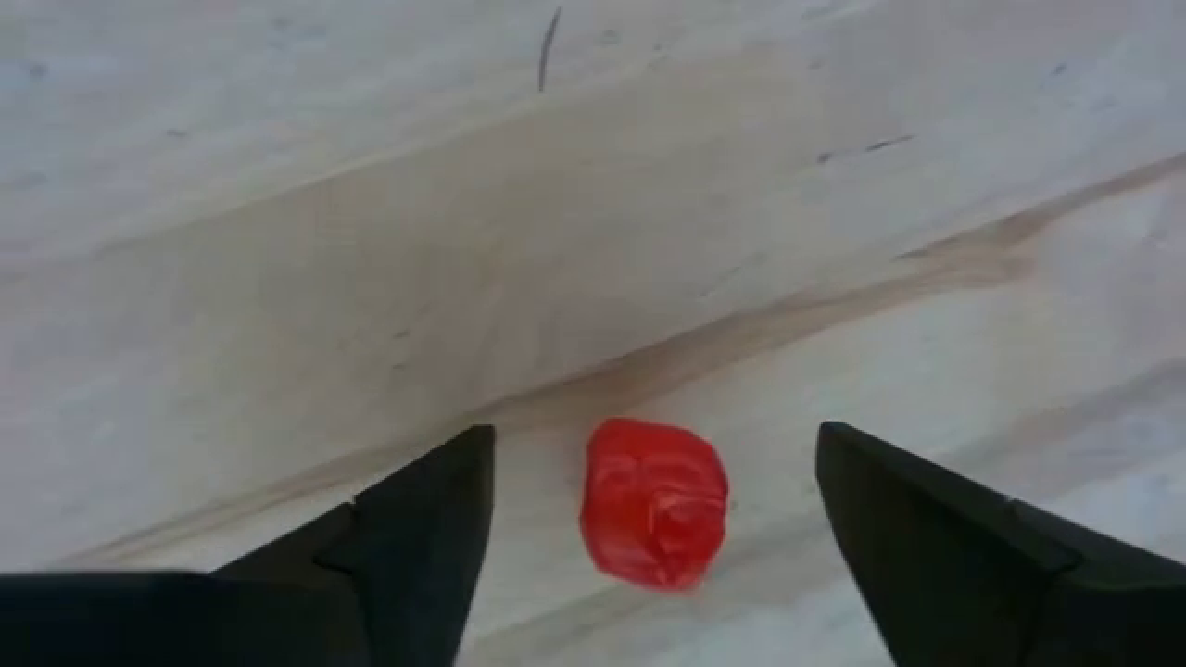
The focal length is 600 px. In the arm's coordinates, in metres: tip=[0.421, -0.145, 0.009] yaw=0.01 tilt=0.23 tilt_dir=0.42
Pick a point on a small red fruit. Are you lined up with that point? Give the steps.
Small red fruit: pixel (655, 501)
Going straight down, the gripper lands at: (653, 444)
Gap right in the picture: about -0.005 m
Gap up in the picture: about -0.002 m
Picture right, in the arm's axes = (cos(yaw), sin(yaw)) = (cos(0.01), sin(0.01)) = (1.000, 0.010)
Picture up, in the arm's axes = (-sin(yaw), cos(yaw)) = (-0.010, 1.000)
Move = gap right * picture right + gap up * picture up = -0.005 * (1.000, 0.010) + (-0.002) * (-0.010, 1.000) = (-0.005, -0.002) m
Target = tip + move = (0.421, -0.145) + (-0.005, -0.002) = (0.416, -0.147) m
Length of the move = sqrt((-0.005)^2 + (-0.002)^2) = 0.005 m
Lined up (within 0.02 m)? 0.005 < 0.02, so yes
